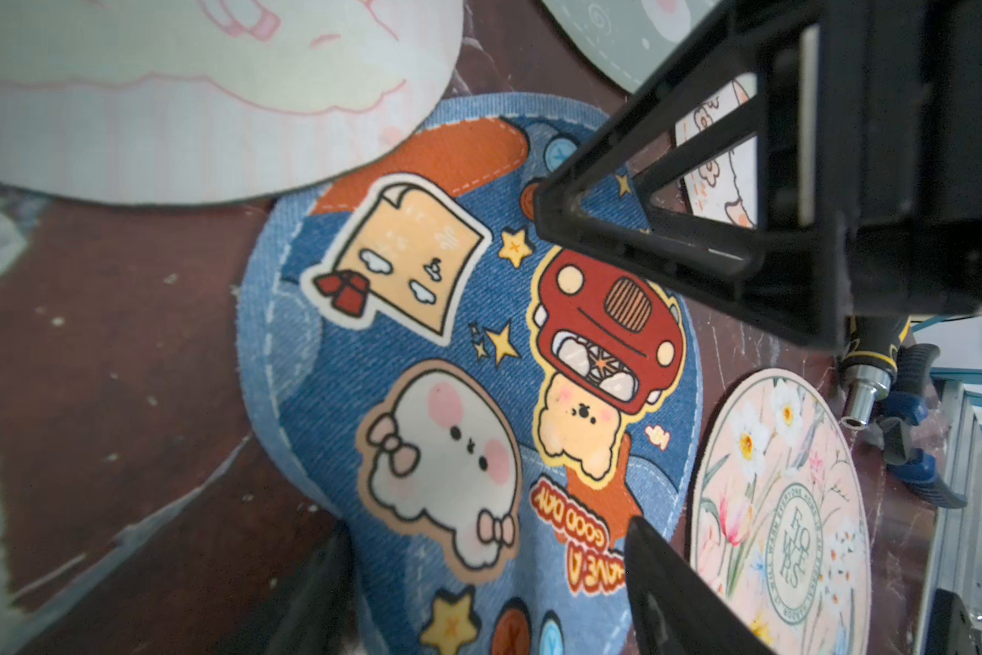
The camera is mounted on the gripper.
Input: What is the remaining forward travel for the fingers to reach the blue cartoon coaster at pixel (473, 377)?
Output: About 34 mm along the axis.
